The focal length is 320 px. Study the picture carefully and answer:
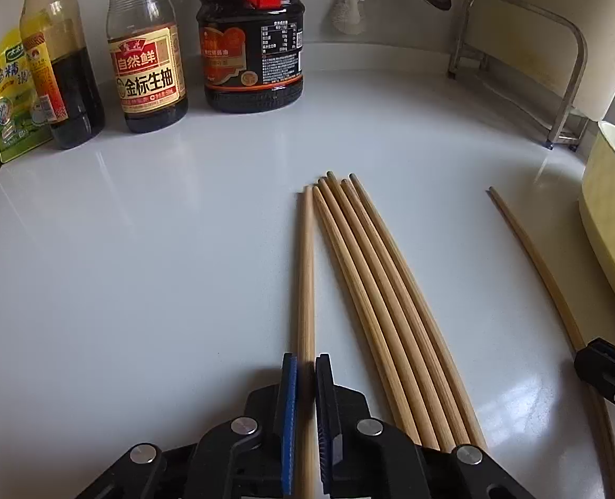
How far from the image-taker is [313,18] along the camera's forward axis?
0.338m

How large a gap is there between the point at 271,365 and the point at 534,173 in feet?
0.955

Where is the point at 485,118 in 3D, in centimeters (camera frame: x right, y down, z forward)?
(21.1, -16.3, 32.4)

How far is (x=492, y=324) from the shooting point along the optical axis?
0.463 ft

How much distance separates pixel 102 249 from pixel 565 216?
34.6 centimetres

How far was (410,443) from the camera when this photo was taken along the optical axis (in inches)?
2.56

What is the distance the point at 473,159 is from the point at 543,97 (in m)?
0.221

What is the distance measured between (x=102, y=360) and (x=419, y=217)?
192mm

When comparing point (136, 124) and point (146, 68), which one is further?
point (136, 124)

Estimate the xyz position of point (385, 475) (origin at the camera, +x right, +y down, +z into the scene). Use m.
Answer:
(0.017, 0.048, 0.055)

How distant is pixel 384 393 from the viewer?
0.119m

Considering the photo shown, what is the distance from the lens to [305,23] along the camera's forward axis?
0.341 m

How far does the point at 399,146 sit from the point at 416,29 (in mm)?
280

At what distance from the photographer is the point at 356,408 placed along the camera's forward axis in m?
0.086

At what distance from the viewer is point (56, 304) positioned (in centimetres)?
14.0

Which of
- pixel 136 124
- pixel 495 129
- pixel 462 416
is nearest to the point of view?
pixel 462 416

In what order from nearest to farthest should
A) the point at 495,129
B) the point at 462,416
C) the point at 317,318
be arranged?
the point at 462,416 < the point at 317,318 < the point at 495,129

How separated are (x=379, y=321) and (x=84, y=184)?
242 mm

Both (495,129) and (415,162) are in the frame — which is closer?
(415,162)

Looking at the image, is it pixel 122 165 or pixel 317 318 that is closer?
pixel 317 318

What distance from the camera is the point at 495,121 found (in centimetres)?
32.3

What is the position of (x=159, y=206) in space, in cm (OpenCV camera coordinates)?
(-9.5, -3.0, 19.2)

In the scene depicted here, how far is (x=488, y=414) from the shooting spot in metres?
0.111
